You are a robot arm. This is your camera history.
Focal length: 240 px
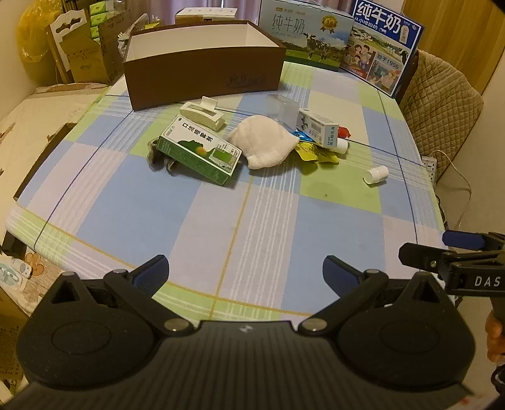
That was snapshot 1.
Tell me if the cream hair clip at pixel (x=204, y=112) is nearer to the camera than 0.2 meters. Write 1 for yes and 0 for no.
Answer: 0
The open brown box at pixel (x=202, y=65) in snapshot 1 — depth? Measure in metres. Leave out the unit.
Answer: 0.402
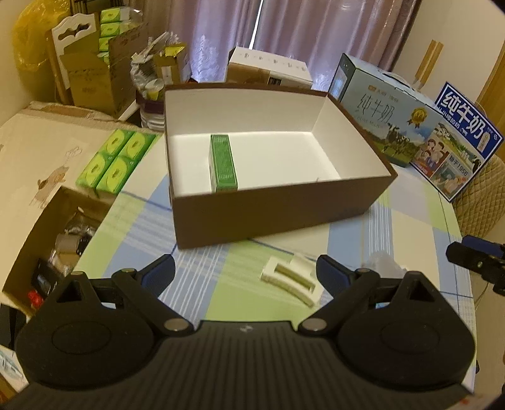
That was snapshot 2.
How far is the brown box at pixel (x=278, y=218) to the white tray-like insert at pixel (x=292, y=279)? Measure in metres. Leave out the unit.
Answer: 0.087
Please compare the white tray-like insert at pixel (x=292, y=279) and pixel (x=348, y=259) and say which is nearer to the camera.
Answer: white tray-like insert at pixel (x=292, y=279)
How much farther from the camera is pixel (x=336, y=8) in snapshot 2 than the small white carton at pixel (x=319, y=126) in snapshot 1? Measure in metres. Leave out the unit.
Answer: 0.573
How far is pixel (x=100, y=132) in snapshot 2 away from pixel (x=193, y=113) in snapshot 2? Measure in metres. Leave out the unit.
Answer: 0.644
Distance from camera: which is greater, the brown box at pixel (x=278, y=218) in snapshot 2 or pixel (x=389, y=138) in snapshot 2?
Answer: pixel (x=389, y=138) in snapshot 2
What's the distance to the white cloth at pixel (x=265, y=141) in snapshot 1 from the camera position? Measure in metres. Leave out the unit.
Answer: 0.344
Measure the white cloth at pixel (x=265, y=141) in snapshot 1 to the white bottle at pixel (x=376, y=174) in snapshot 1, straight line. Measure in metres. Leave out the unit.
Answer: 0.213
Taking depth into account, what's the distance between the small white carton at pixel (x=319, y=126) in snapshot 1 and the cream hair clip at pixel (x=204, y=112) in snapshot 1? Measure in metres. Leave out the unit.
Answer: 0.212
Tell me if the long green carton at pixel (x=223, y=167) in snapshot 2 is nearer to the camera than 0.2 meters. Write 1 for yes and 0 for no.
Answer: 0
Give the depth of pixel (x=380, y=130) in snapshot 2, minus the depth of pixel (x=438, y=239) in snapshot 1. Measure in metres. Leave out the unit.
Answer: 0.149
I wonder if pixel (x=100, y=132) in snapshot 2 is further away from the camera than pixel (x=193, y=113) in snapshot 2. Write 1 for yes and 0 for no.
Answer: 1
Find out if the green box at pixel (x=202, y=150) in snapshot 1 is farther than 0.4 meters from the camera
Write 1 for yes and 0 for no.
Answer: 0
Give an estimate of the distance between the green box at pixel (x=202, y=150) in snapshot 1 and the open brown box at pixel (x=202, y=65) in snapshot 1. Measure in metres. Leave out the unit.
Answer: 0.209
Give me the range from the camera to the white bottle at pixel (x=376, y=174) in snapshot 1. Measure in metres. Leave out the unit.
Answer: 0.378
